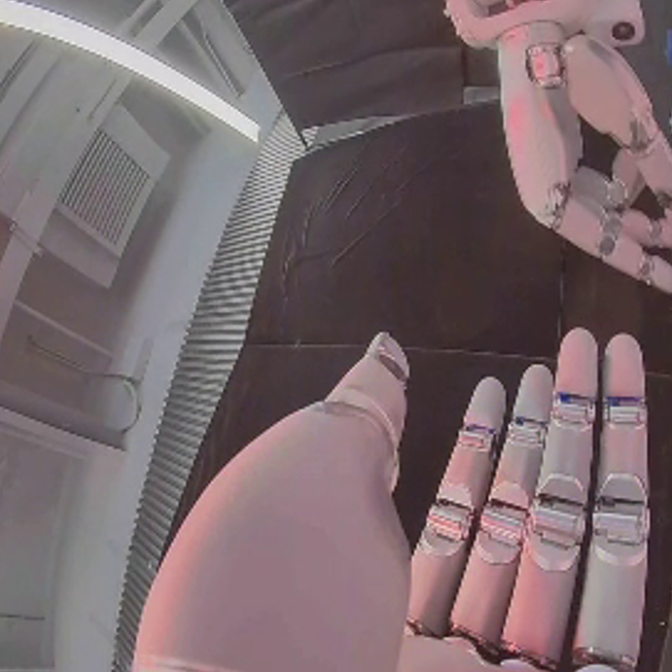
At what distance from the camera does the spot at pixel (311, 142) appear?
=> ~1.62 metres
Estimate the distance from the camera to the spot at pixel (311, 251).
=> ~1.22 metres
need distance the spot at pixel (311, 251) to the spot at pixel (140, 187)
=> ~1.55 metres
